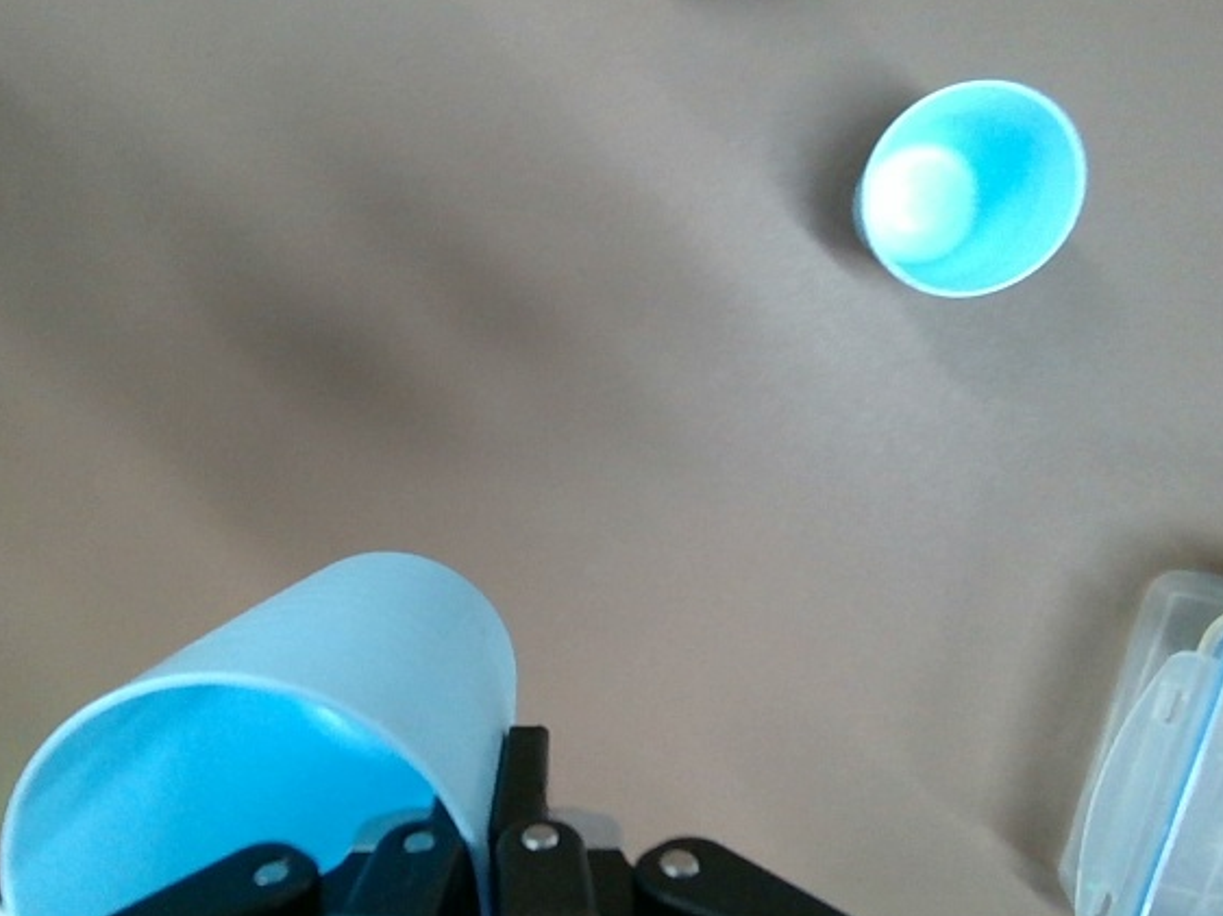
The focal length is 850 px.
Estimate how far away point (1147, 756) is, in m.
0.409
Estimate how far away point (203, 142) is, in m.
0.435
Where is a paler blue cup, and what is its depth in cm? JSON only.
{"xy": [971, 190], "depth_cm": 38.0}
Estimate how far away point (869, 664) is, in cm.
44.6
